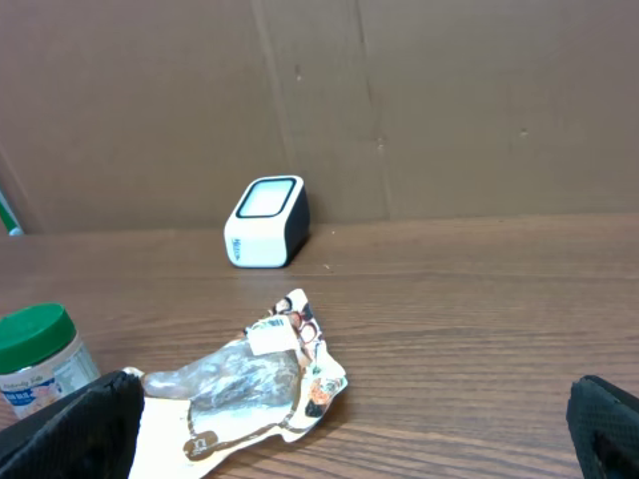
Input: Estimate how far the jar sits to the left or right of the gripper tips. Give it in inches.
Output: 10.5 left
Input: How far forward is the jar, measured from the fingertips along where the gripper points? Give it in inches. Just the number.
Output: 7.8
